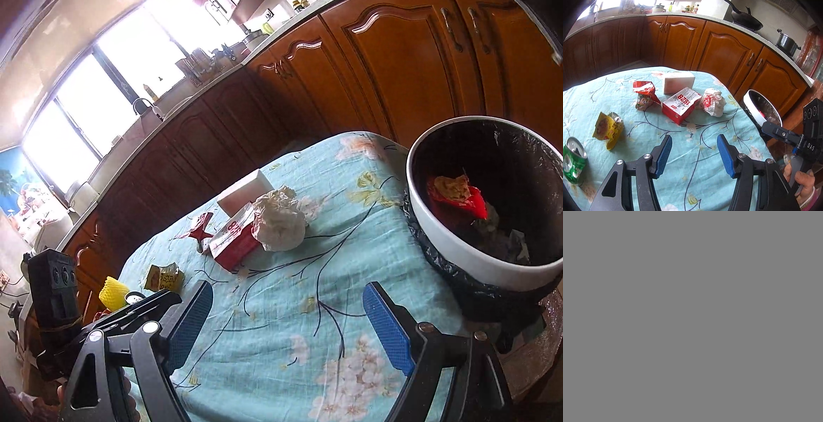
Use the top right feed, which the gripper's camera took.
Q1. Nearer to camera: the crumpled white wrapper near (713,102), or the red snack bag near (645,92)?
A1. red snack bag

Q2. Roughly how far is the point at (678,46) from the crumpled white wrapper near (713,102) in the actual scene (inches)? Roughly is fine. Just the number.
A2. 31

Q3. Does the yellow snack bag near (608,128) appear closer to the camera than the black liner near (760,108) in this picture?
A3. yes

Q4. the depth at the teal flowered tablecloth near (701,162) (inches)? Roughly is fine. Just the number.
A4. 6

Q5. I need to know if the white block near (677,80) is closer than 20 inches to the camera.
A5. yes

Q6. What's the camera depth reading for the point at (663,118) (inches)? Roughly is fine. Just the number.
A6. 8

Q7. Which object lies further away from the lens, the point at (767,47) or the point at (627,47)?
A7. point at (627,47)

